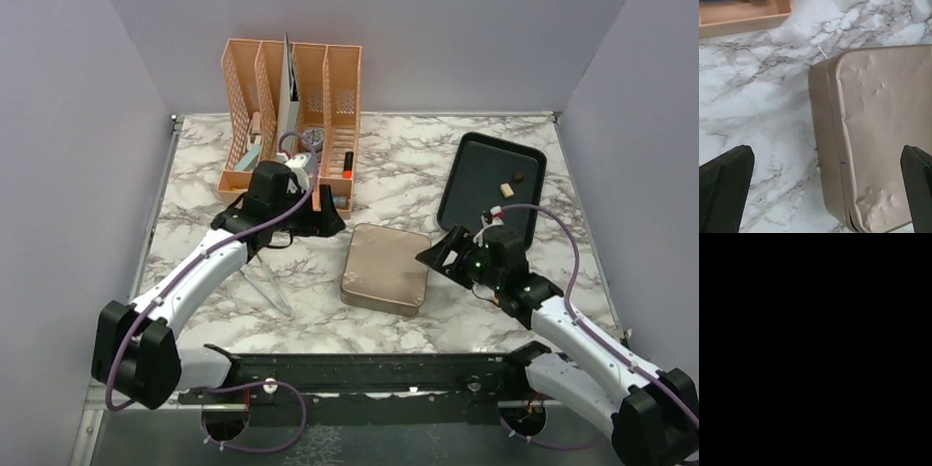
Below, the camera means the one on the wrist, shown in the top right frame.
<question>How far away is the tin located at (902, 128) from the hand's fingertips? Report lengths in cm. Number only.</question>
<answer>16.0</answer>
